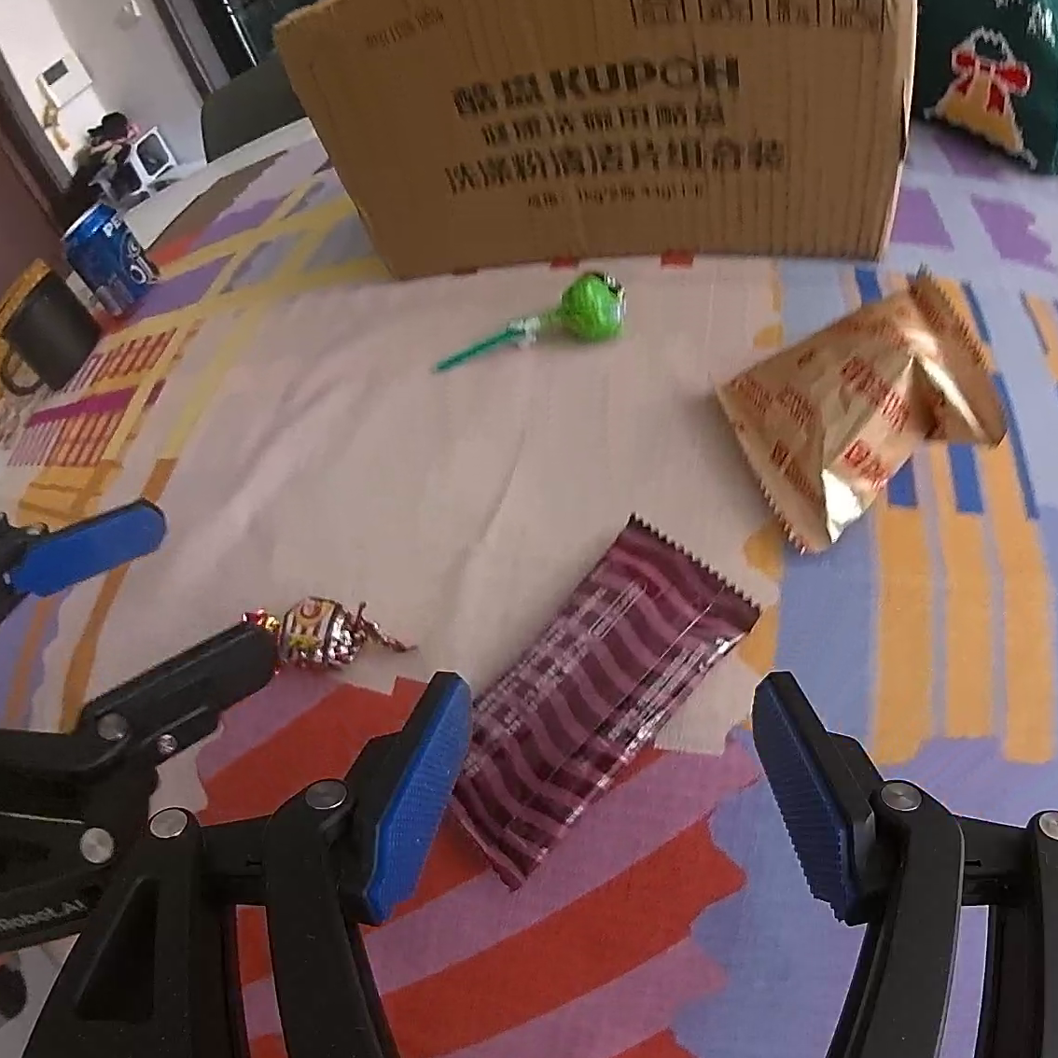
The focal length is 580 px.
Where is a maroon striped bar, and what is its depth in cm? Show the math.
Pixel: (605, 706)
Opposite edges: (522, 652), (639, 751)
Size in pixels = sqrt((639 - 522)^2 + (751 - 652)^2) = 153 px
True size: about 3.9 cm
Distance from the camera = focal length * true size / size in pixels = 580 * 3.9 / 153 = 14.8 cm
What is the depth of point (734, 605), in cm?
14.7
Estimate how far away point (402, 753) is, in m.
0.087
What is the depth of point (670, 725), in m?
0.140
